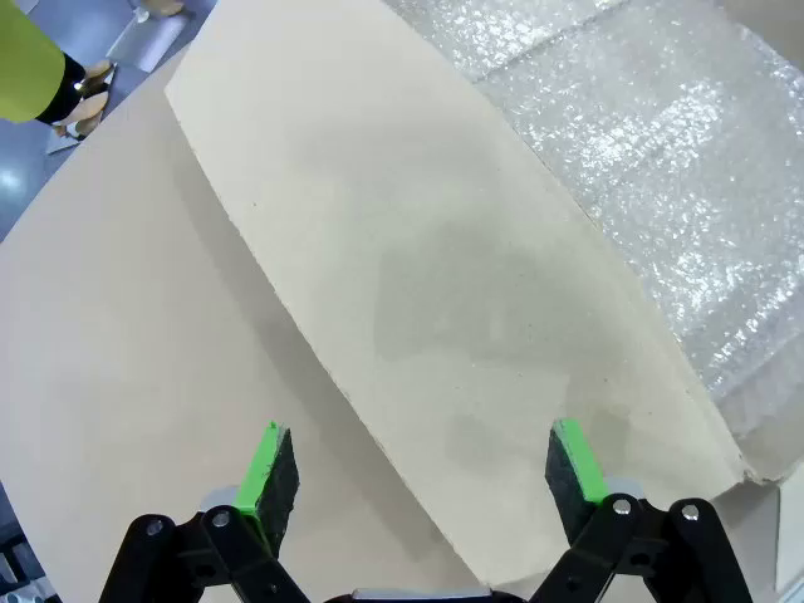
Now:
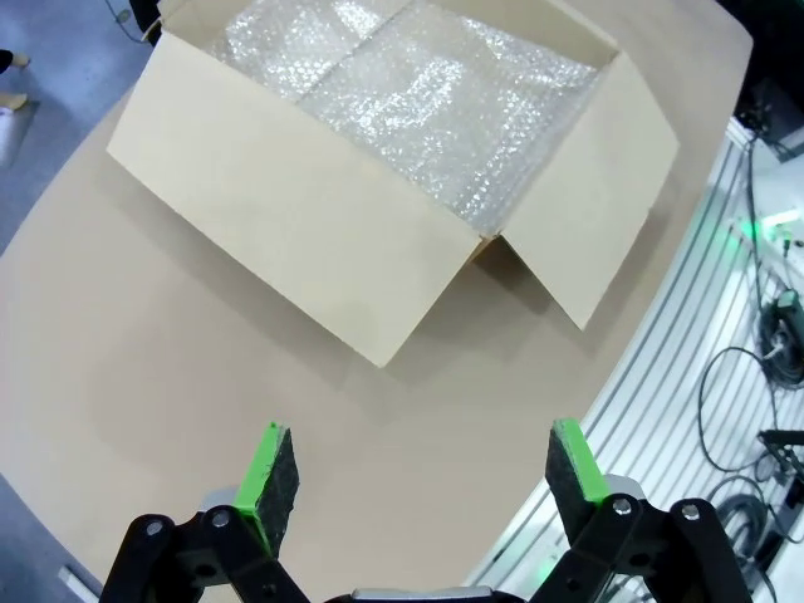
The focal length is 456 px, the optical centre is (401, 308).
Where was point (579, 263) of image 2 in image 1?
out of view
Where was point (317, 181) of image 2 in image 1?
[482, 259]
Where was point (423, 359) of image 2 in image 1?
hidden
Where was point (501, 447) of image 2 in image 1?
out of view
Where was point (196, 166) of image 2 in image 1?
[273, 153]
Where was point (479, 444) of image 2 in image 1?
out of view
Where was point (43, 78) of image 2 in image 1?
out of view
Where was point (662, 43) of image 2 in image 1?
out of view
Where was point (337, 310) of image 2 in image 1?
[447, 493]
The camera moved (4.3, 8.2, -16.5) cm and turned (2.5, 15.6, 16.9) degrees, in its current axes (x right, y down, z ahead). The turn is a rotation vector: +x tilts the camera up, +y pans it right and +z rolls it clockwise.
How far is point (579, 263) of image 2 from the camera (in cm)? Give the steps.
In image 1: out of view, so can't triangulate
Estimated depth ≈ 34.3 cm
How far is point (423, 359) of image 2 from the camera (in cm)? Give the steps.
In image 1: hidden, so can't triangulate
Estimated depth ≈ 39.9 cm
